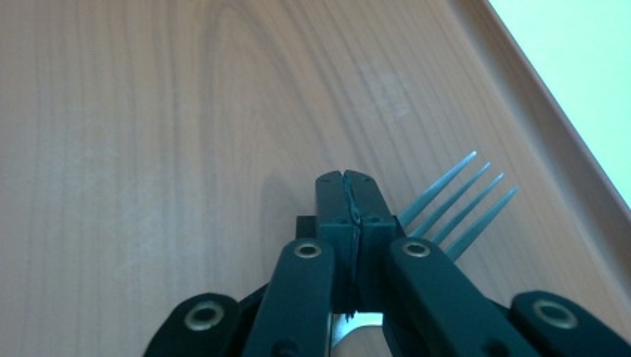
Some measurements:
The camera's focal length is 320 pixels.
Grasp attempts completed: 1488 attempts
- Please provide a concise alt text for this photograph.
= A black gripper is positioned over a metal fork on a wood-grain surface.
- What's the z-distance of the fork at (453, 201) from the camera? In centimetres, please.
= 12.4
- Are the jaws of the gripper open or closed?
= The jaws of the gripper are closed.
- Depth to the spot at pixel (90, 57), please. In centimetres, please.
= 13.9
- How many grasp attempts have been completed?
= A total of 1488 grasp attempts have been completed.
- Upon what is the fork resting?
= A brown wood-grain surface
